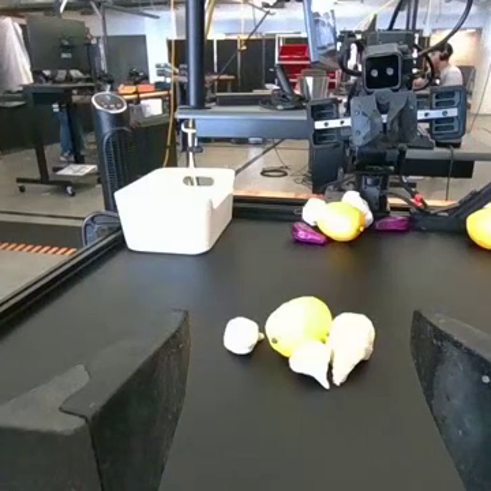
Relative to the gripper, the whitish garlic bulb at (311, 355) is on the right.
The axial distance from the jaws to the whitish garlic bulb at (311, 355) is 216 mm.
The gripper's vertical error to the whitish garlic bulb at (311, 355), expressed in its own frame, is 150 mm down.
